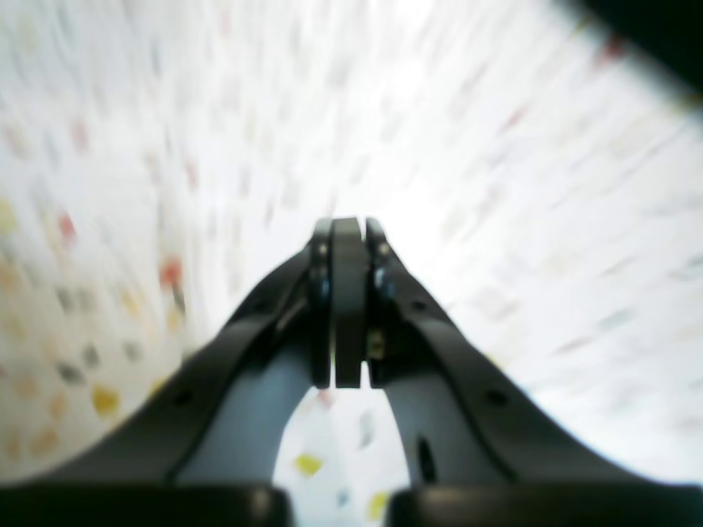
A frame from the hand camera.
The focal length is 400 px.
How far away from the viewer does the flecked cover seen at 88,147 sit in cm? 21.5 cm
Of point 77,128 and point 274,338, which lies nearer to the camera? point 274,338
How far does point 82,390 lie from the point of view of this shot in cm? 18.0 cm
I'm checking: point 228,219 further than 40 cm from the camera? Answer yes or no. no
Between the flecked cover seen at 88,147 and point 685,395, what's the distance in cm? 32.3 cm
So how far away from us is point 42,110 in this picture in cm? 22.3 cm
